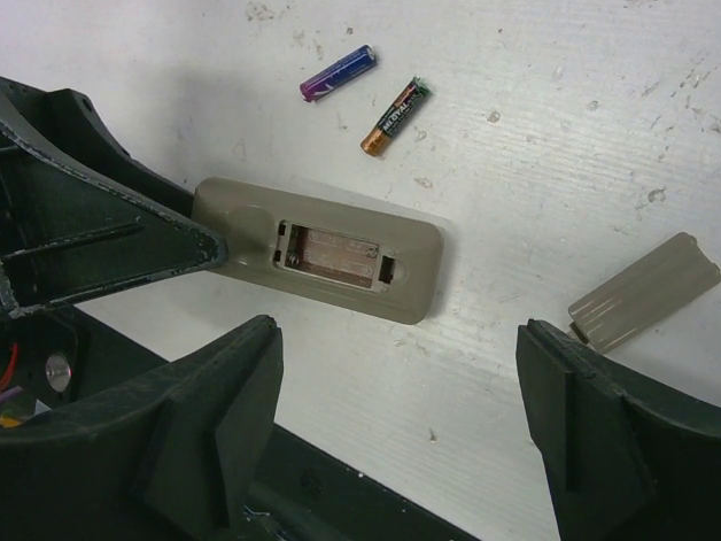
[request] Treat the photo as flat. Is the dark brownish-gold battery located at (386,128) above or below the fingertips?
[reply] The dark brownish-gold battery located at (386,128) appears above the fingertips in the photo.
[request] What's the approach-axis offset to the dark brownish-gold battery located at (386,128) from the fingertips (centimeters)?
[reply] Estimated 12.5 centimeters.
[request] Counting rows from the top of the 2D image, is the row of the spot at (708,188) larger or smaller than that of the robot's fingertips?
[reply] The row number is smaller for the spot at (708,188).
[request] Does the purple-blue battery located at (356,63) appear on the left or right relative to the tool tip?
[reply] Left, that's it.
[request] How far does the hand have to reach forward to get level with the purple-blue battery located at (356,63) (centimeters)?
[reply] 15.6 centimeters in the pointing direction.
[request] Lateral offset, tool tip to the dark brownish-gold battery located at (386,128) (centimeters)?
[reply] Roughly 0.8 centimeters left.
